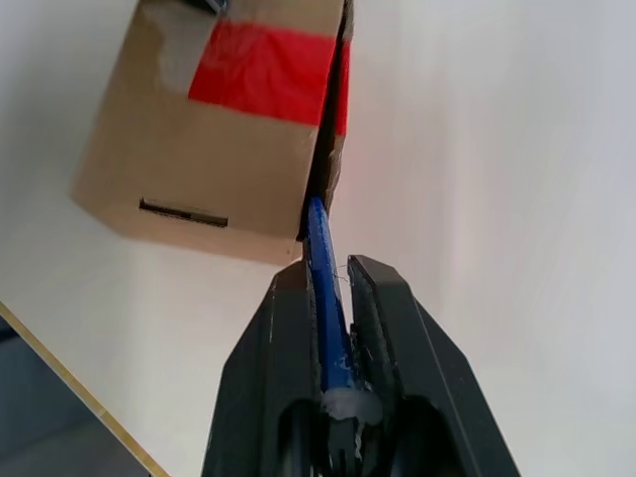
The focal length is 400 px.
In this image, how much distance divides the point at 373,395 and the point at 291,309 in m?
0.019

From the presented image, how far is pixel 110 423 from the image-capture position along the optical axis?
192mm

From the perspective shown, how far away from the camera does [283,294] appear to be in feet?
0.235

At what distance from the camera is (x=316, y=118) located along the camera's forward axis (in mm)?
149

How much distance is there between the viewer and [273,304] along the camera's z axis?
6.9 cm

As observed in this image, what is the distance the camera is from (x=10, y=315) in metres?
0.196

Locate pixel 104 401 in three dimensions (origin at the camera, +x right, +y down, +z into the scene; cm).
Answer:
(-10.6, 8.1, 19.3)

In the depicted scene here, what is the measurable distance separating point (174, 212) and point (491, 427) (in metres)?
0.118

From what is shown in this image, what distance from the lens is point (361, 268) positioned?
0.081m

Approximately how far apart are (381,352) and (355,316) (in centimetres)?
1.5

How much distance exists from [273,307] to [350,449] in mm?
25

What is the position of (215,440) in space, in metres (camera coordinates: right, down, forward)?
(-0.014, 0.027, 0.053)

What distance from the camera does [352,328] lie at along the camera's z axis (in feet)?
0.251

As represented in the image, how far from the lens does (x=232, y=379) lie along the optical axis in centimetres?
6.1
